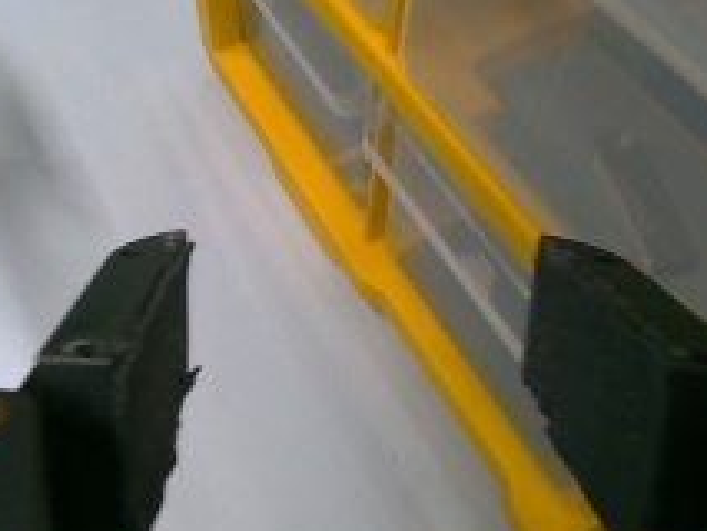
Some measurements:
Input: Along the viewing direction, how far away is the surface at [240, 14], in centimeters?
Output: About 31.0 cm.
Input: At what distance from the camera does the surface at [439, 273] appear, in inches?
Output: I'd estimate 9.5 in.
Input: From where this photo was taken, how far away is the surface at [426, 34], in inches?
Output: Around 6.9 in.
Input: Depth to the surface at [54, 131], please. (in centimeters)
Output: It's 32.7 cm away.
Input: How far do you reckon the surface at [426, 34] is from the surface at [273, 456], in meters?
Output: About 0.158 m, straight-line.
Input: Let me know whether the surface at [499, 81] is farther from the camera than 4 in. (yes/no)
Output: Yes.
